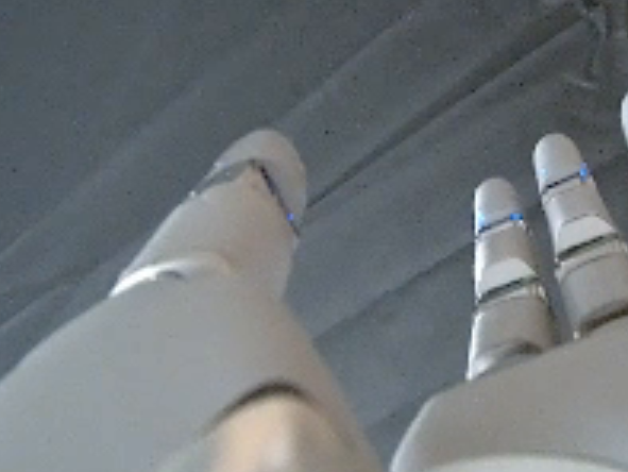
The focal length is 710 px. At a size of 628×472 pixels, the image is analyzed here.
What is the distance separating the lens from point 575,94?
55.1 centimetres

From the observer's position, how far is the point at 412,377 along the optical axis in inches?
24.49

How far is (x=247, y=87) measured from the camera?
28.33 inches

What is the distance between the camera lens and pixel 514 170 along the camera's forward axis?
0.577 meters

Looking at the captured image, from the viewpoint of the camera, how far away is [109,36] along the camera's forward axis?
2.667 ft

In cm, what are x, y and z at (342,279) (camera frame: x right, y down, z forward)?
(3.1, 3.4, 65.9)

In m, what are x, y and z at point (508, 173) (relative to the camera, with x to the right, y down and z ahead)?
(0.165, -0.047, 0.580)

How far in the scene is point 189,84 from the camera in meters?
0.755

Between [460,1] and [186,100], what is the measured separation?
11.74 inches

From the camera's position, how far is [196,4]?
0.756m

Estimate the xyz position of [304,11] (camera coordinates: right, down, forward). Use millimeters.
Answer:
(-6, -200, 689)

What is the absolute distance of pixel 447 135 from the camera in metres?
0.609

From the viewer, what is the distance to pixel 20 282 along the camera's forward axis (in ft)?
2.798
